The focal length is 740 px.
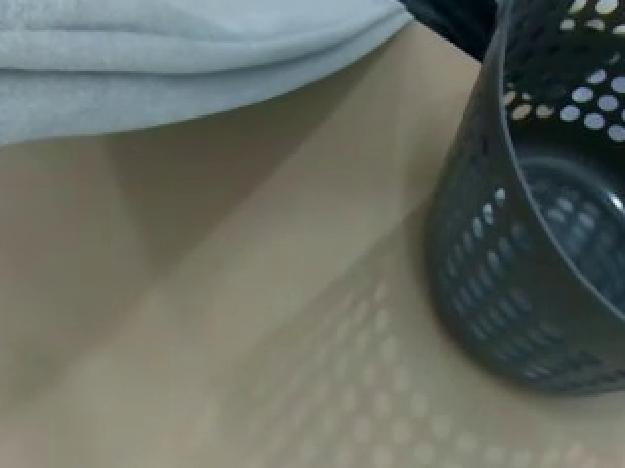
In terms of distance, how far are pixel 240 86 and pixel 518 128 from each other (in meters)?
0.208

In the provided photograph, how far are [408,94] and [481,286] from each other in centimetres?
21.0

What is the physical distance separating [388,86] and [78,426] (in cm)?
32.5

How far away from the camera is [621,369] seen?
33.5 centimetres

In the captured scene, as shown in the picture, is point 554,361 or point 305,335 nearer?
point 554,361

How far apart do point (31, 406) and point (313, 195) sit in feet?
0.753

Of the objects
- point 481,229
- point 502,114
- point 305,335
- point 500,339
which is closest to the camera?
point 502,114

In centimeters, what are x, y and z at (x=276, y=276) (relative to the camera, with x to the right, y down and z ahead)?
(-2.3, 2.7, 47.4)

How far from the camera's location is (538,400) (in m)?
0.467

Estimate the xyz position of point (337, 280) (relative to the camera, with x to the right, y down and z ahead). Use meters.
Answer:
(0.016, 0.030, 0.479)

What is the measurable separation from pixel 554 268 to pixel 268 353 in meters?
0.212

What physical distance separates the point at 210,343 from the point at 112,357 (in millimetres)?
61

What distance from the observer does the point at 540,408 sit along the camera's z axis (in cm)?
46.5

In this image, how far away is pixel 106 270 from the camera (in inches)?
18.09

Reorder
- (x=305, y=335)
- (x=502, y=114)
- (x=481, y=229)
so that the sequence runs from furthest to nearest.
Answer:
1. (x=305, y=335)
2. (x=481, y=229)
3. (x=502, y=114)

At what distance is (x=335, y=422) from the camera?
44.3 centimetres

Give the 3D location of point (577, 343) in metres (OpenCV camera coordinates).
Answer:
(0.126, 0.051, 0.334)

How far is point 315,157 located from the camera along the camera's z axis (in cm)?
51.2

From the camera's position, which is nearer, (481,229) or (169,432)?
(481,229)

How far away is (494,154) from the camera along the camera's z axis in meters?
0.317

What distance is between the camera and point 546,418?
0.463 meters

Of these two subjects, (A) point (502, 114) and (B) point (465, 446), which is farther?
(B) point (465, 446)

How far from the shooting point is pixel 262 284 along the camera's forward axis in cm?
47.1
